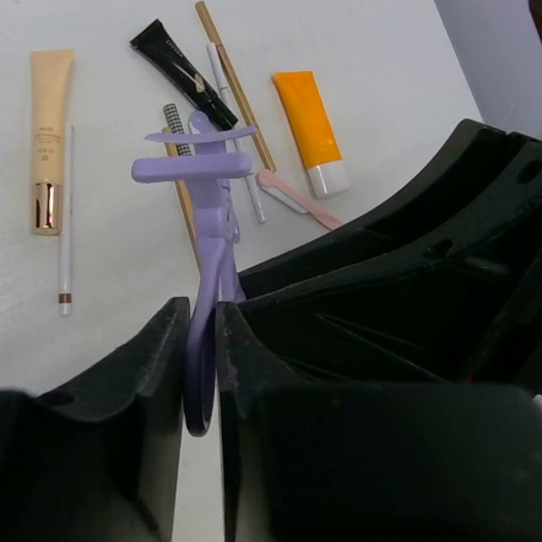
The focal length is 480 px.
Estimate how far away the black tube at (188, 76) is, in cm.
35.1
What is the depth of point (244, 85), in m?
0.402
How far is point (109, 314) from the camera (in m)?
0.314
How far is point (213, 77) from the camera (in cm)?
38.8
